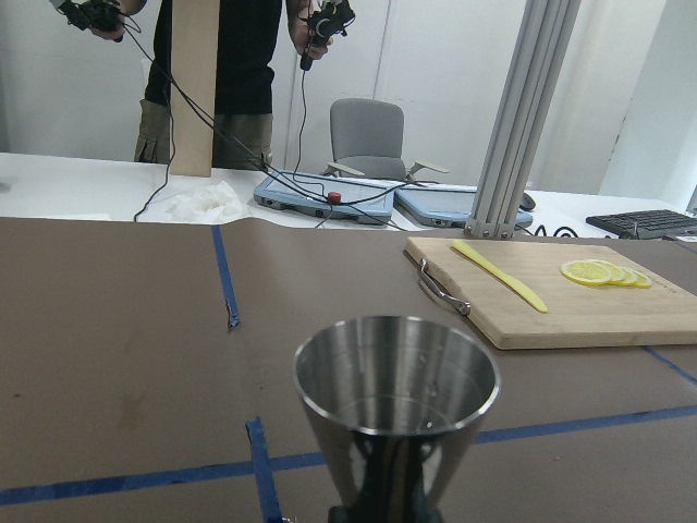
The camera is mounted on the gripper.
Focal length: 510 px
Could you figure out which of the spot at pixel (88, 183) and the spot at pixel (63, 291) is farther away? spot at pixel (88, 183)
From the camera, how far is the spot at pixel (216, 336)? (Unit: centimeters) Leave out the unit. 41.8
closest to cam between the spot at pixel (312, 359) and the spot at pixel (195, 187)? spot at pixel (312, 359)
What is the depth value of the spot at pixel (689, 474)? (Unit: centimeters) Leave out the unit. 34.8
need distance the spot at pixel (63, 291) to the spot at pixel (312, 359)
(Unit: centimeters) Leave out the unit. 35.3
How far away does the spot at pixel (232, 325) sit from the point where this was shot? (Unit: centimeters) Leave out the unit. 43.7
